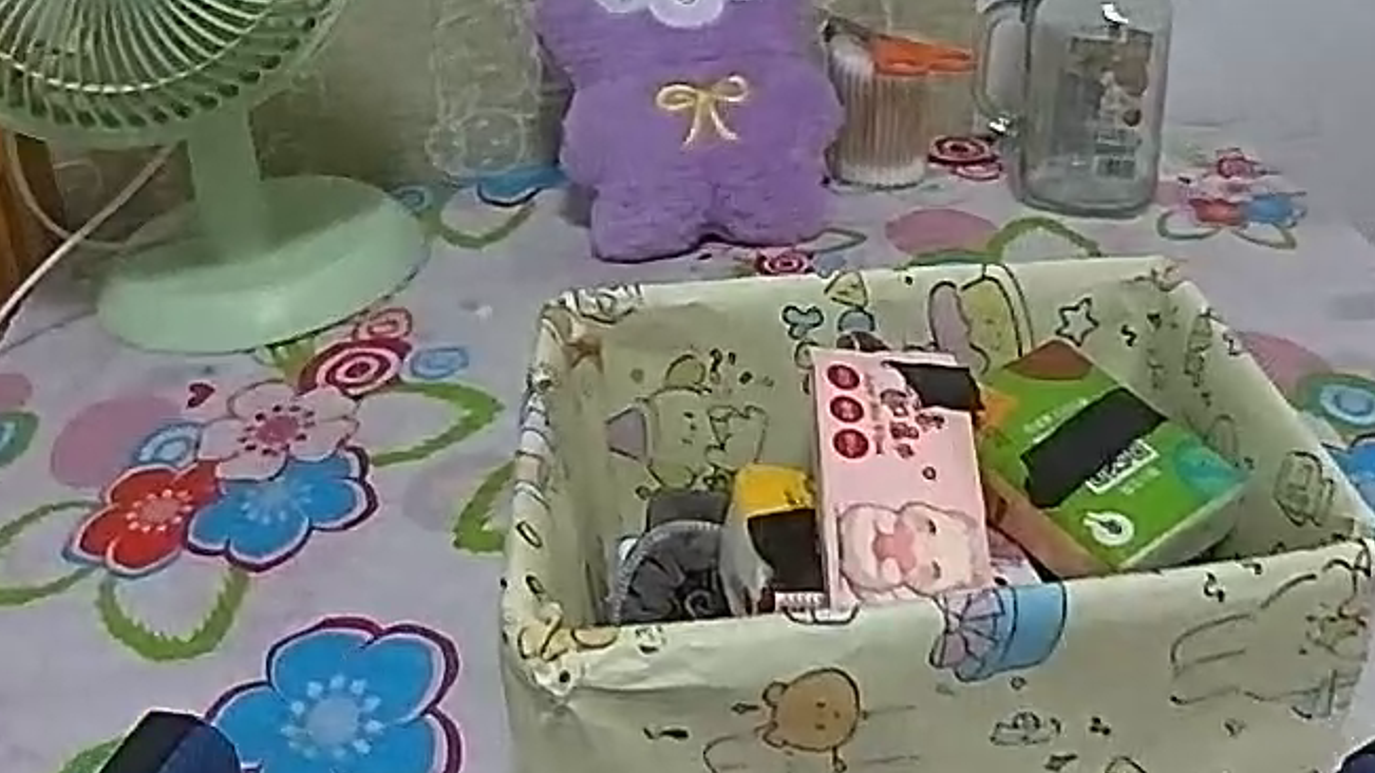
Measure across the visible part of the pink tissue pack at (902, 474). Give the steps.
True size ≈ 4.1 cm
Edge pixels: (814, 480), (978, 470)
Apparent size = √((978 - 814)² + (480 - 470)²) = 164 px
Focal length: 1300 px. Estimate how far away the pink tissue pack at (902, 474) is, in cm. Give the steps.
Distance from the camera = focal length × true size / apparent size = 1300 × 4.1 / 164 = 32.5 cm
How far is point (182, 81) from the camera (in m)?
0.480
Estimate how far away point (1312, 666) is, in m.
0.276
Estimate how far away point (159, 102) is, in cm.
48.4
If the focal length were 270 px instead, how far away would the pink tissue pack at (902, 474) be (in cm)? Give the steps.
Distance from the camera = focal length × true size / apparent size = 270 × 4.1 / 164 = 6.8 cm
